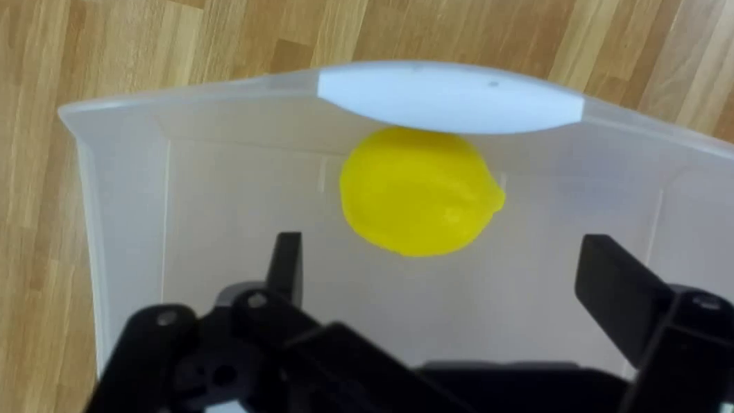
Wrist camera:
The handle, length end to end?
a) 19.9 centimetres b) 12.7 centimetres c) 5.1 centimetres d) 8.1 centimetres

d

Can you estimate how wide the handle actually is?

2.0 centimetres.

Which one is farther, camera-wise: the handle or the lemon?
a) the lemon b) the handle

a

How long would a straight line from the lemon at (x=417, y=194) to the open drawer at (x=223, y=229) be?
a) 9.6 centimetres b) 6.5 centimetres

a

